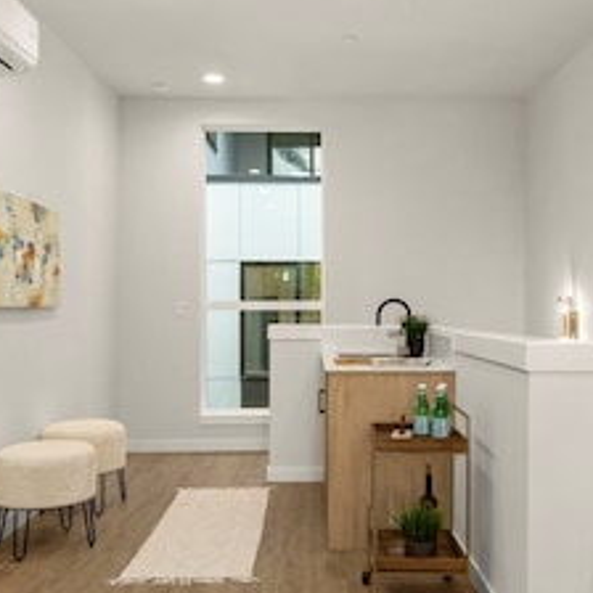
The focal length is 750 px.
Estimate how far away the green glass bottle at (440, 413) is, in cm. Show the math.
Opposite edges: (441, 382), (441, 438)
True span: about 23.3 cm
Apparent span = 438 - 382 = 56 px
Depth = focal length * true span / apparent span = 750 * 23.3 / 56 = 312.1 cm
